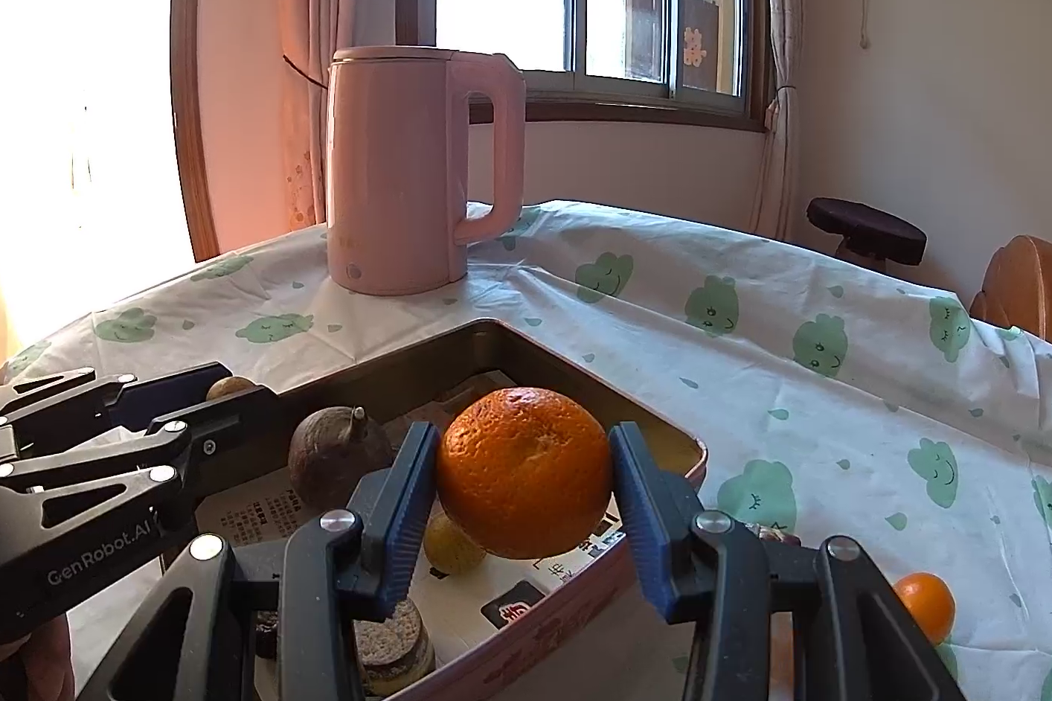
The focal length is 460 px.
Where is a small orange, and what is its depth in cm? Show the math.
Position in the image: (521, 458)
Edge pixels: (437, 473), (611, 473)
Apparent span = 611 − 437 = 174 px
Physical span ≈ 4.1 cm
Depth = focal length × physical span / apparent span = 460 × 4.1 / 174 = 10.8 cm
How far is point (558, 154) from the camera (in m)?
1.333
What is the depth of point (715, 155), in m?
1.761
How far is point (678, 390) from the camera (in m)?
0.264
